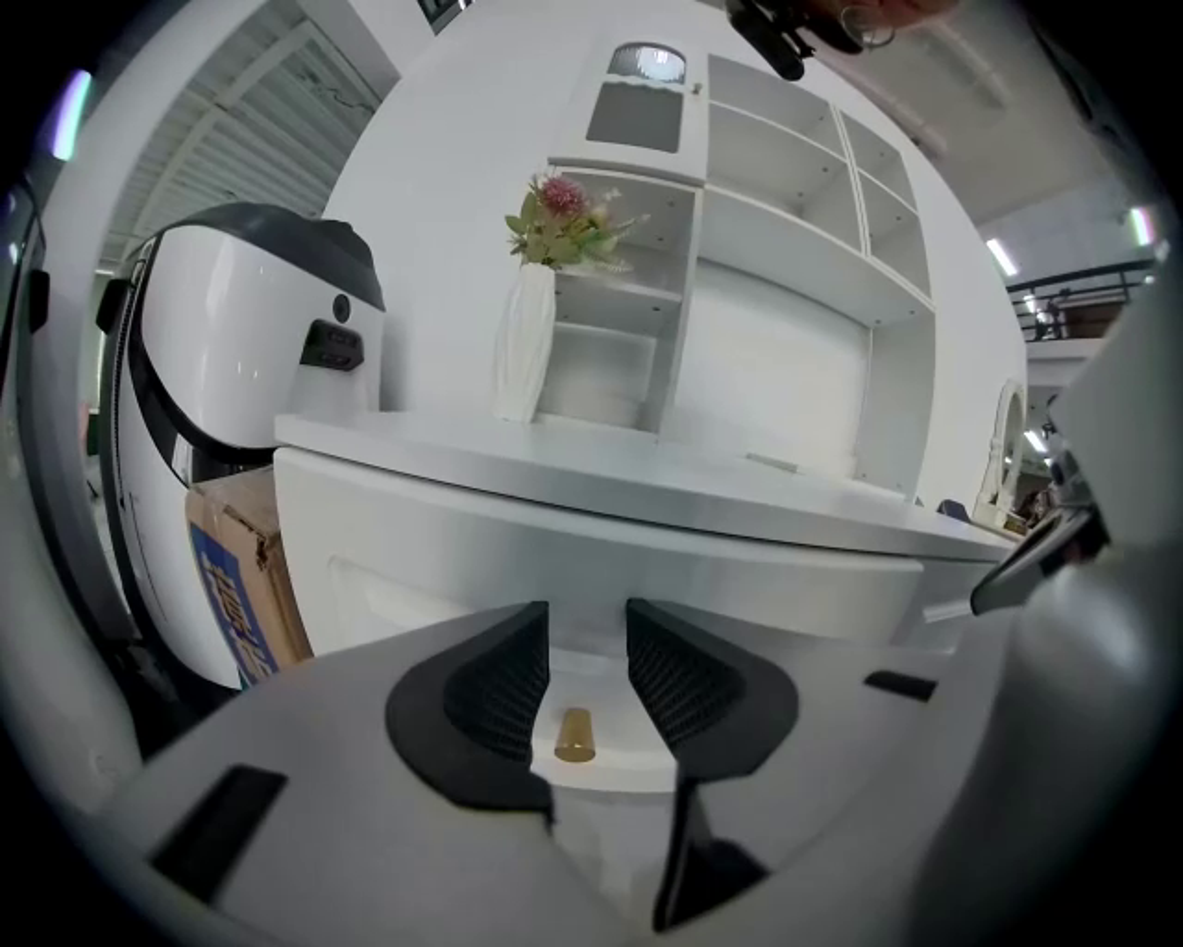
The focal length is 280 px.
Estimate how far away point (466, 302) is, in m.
0.631
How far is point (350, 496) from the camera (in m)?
0.103
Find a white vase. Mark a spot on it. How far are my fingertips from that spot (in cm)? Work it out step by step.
Where the fingertips would meet: at (610, 600), depth ≈ 11.0 cm
White vase: at (527, 324), depth ≈ 32.2 cm
Ahead = object depth − fingertip depth = 32.2 − 11.0 = 21.2 cm
Right of the fingertips ≈ -8.8 cm
Down from the fingertips ≈ -23.8 cm
Straight-line distance = √(ahead² + right² + down²) = √(21.2² + (-8.8)² + (-23.8)²) = 33.1 cm
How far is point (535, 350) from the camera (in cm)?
33.4
